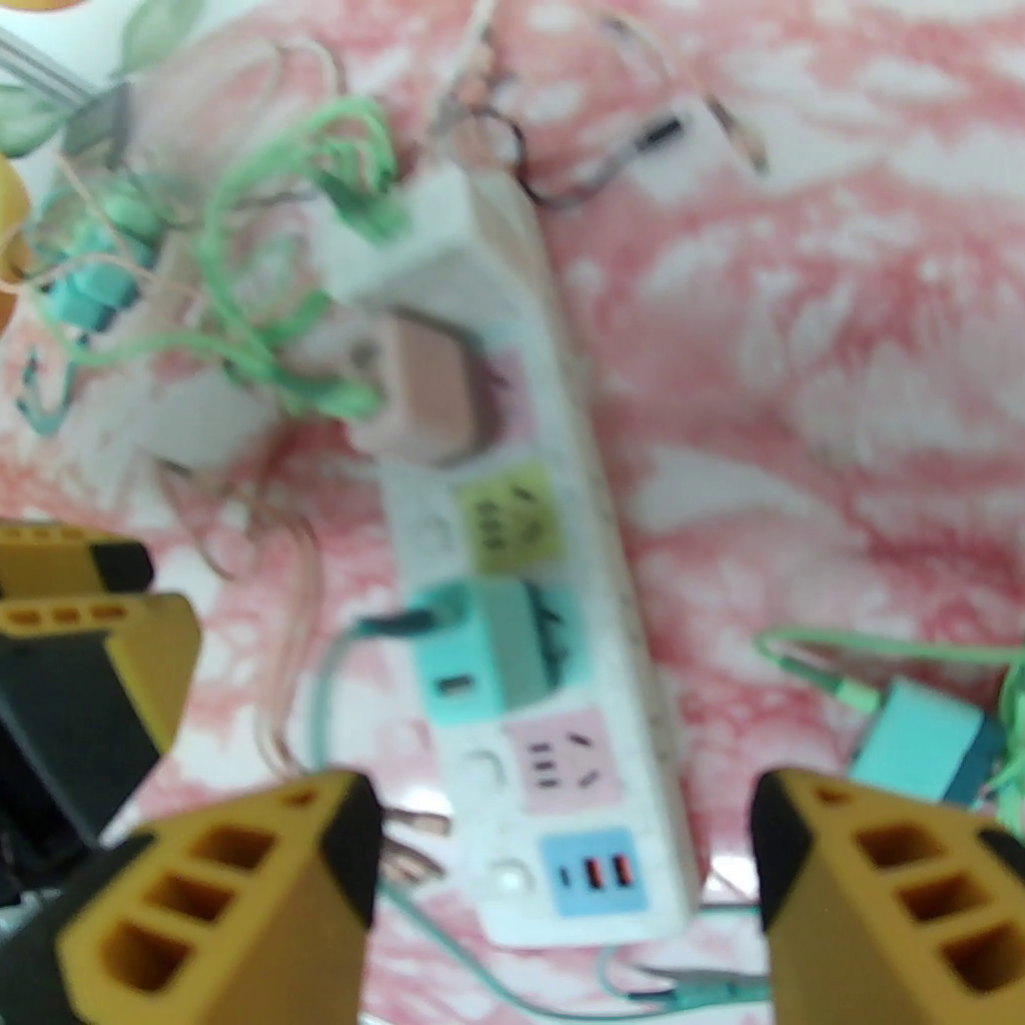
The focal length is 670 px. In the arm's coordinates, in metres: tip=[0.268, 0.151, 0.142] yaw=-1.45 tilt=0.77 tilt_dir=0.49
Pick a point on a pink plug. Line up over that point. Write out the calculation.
Pink plug: at (423, 398)
Where the gripper would land: (710, 715)
Offset right in the image: about -0.072 m
Offset up in the image: about 0.099 m
Image right, in the arm's axes = (cos(yaw), sin(yaw)) = (cos(-1.45), sin(-1.45)) = (0.121, -0.993)
Image up, in the arm's axes = (-sin(yaw), cos(yaw)) = (0.993, 0.121)
Move = offset right * image right + offset up * image up = -0.072 * (0.121, -0.993) + 0.099 * (0.993, 0.121) = (0.090, 0.083) m
New position = tip + move = (0.268, 0.151) + (0.090, 0.083) = (0.358, 0.234) m
Distance to move = sqrt(0.090^2 + 0.083^2) = 0.122 m
Lined up before moving (within 0.02 m)? 0.122 >= 0.02, so no
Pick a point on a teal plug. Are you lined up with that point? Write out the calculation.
Teal plug: at (496, 651)
Where the gripper would land: (710, 715)
Offset right in the image: about -0.048 m
Offset up in the image: about 0.025 m
Image right, in the arm's axes = (cos(yaw), sin(yaw)) = (cos(-1.45), sin(-1.45)) = (0.121, -0.993)
Image up, in the arm's axes = (-sin(yaw), cos(yaw)) = (0.993, 0.121)
Move = offset right * image right + offset up * image up = -0.048 * (0.121, -0.993) + 0.025 * (0.993, 0.121) = (0.019, 0.051) m
New position = tip + move = (0.268, 0.151) + (0.019, 0.051) = (0.287, 0.202) m
Distance to move = sqrt(0.019^2 + 0.051^2) = 0.054 m
Lined up (within 0.02 m)? 0.054 >= 0.02, so no
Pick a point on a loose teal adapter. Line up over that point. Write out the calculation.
Loose teal adapter: at (928, 745)
Where the gripper would land: (710, 715)
Offset right in the image: about 0.073 m
Offset up in the image: about -0.012 m
Image right, in the arm's axes = (cos(yaw), sin(yaw)) = (cos(-1.45), sin(-1.45)) = (0.121, -0.993)
Image up, in the arm's axes = (-sin(yaw), cos(yaw)) = (0.993, 0.121)
Move = offset right * image right + offset up * image up = 0.073 * (0.121, -0.993) + (-0.012) * (0.993, 0.121) = (-0.003, -0.074) m
New position = tip + move = (0.268, 0.151) + (-0.003, -0.074) = (0.265, 0.077) m
Distance to move = sqrt((-0.003)^2 + (-0.074)^2) = 0.074 m
Lined up before moving (within 0.02 m)? 0.074 >= 0.02, so no
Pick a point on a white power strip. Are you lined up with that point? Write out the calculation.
White power strip: at (608, 643)
Where the gripper would land: (710, 715)
Offset right in the image: about -0.028 m
Offset up in the image: about 0.028 m
Image right, in the arm's axes = (cos(yaw), sin(yaw)) = (cos(-1.45), sin(-1.45)) = (0.121, -0.993)
Image up, in the arm's axes = (-sin(yaw), cos(yaw)) = (0.993, 0.121)
Move = offset right * image right + offset up * image up = -0.028 * (0.121, -0.993) + 0.028 * (0.993, 0.121) = (0.024, 0.031) m
New position = tip + move = (0.268, 0.151) + (0.024, 0.031) = (0.292, 0.182) m
Distance to move = sqrt(0.024^2 + 0.031^2) = 0.039 m
Lined up (within 0.02 m)? 0.039 >= 0.02, so no
